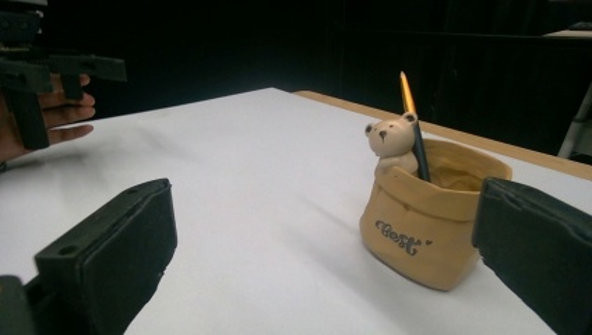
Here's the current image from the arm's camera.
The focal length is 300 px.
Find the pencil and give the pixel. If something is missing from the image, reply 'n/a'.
(422, 158)
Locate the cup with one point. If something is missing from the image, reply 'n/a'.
(426, 224)
